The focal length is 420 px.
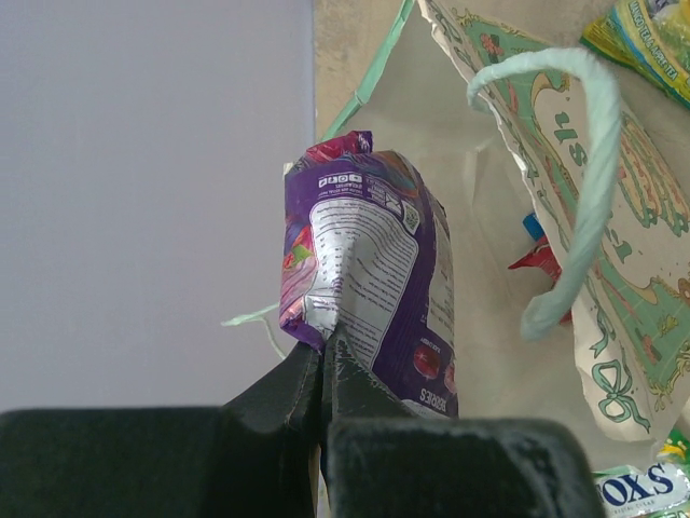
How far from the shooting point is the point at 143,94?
0.430 metres

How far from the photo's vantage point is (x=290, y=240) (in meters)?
0.147

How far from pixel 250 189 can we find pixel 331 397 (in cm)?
48.3

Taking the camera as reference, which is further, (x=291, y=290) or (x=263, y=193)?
(x=263, y=193)

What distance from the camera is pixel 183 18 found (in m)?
0.452

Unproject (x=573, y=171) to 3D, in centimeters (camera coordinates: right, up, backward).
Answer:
(11.3, 4.7, -21.2)

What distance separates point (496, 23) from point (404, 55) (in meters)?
0.063

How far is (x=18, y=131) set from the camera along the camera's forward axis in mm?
358

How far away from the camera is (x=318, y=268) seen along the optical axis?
13.6 centimetres

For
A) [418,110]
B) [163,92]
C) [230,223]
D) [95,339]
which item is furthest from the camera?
[230,223]

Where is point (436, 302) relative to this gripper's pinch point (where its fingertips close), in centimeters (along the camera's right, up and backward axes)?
(4.2, 0.9, -1.7)

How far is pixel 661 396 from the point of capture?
0.164 metres

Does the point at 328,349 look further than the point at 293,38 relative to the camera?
No

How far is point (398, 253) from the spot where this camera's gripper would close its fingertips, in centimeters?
3.9

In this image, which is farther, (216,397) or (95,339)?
(216,397)

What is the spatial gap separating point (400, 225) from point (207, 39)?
1.436 ft

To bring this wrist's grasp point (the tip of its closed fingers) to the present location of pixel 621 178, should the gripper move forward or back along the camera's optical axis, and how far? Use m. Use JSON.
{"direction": "forward", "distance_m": 0.091}

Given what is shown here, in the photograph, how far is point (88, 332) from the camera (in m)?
0.410

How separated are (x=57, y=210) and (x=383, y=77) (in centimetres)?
34.1

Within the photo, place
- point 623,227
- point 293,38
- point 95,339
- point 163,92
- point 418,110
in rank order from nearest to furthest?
1. point 623,227
2. point 418,110
3. point 95,339
4. point 163,92
5. point 293,38

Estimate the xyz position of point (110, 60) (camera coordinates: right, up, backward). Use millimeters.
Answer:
(-234, 197, -405)

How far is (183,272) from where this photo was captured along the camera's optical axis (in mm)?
477

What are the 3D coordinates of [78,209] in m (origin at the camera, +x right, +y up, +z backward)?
(-0.259, 0.050, -0.395)

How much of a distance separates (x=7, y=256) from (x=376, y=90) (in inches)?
13.96

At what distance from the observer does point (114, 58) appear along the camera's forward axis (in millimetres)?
407

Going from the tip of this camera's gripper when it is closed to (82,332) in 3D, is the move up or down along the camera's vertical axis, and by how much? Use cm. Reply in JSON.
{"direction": "down", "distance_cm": 4.4}

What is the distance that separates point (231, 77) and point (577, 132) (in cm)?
41.0
